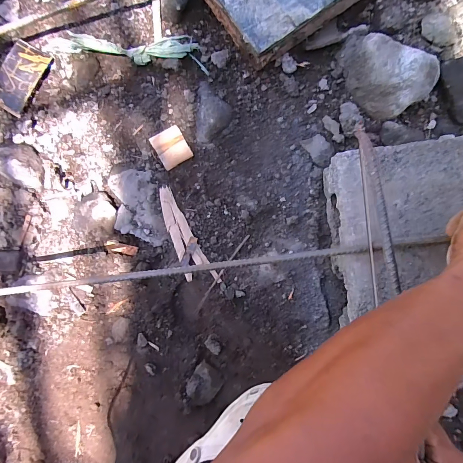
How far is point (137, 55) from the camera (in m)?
0.533
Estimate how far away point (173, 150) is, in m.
0.547
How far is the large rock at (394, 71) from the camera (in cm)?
49.7
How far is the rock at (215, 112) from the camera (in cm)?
54.1
